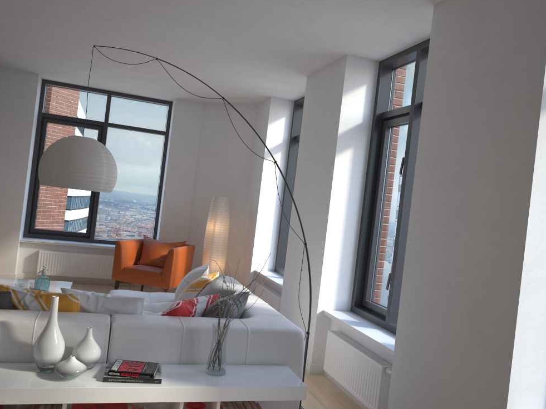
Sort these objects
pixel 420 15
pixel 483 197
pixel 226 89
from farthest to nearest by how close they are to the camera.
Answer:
pixel 226 89 → pixel 420 15 → pixel 483 197

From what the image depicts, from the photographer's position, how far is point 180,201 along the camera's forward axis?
7787mm

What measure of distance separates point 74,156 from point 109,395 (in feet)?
6.36

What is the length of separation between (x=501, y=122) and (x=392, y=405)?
76.8 inches

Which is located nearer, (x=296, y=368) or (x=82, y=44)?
(x=296, y=368)

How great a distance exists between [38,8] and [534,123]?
13.3 ft

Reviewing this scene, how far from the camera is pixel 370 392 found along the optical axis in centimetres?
365

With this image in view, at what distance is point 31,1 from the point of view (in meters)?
4.17

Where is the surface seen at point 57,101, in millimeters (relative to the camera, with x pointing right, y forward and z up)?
(-3325, 7606, 1594)

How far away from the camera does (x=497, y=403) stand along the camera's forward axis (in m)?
2.47

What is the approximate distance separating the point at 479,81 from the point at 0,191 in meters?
6.56

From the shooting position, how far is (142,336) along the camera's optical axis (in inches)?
115

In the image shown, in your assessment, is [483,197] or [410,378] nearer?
[483,197]

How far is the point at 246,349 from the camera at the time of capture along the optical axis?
10.2ft

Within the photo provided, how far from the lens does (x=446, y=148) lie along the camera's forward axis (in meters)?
3.07

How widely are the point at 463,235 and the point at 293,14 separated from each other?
212cm

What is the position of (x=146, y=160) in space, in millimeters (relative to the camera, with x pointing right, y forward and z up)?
(-2063, 8053, 714)

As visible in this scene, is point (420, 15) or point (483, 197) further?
point (420, 15)

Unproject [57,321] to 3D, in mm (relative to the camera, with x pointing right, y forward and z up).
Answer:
(-1157, 2654, -629)

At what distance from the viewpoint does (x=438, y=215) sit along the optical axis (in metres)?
3.07

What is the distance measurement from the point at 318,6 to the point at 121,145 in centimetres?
516

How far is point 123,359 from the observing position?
2.89 m

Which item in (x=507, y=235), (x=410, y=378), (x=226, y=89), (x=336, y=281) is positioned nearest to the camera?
(x=507, y=235)
